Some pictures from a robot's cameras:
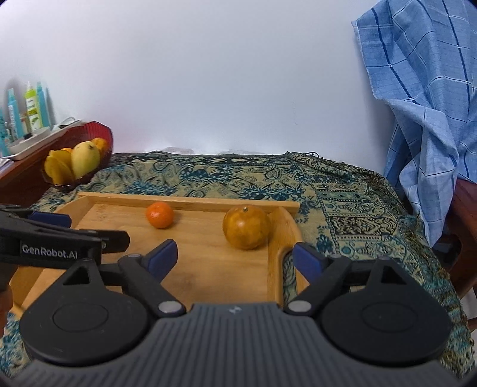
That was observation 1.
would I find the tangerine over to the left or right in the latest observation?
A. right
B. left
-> B
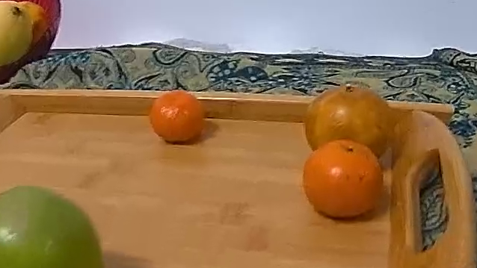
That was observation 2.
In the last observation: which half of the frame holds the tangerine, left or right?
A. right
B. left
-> A
